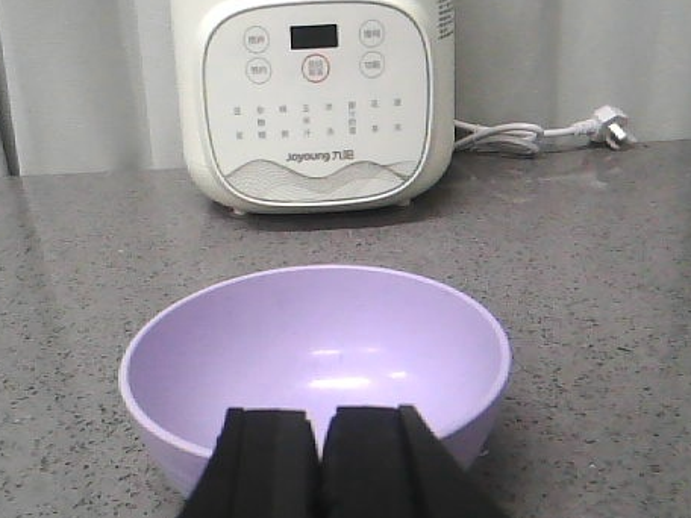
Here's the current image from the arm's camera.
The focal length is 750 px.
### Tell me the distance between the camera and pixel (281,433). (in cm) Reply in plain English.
The camera's distance to pixel (281,433) comes out to 10.1 centimetres.

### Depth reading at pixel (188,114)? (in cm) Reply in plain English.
The photo places pixel (188,114) at a depth of 52.5 centimetres.

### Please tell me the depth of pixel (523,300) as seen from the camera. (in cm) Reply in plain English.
The depth at pixel (523,300) is 42.1 centimetres.

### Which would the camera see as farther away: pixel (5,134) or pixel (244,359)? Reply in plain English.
Of pixel (5,134) and pixel (244,359), the one farther from the camera is pixel (5,134).

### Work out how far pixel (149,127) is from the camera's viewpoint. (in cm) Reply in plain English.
The depth at pixel (149,127) is 69.3 centimetres.

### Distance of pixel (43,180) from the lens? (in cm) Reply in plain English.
Relative to the camera, pixel (43,180) sits at a depth of 68.0 centimetres.

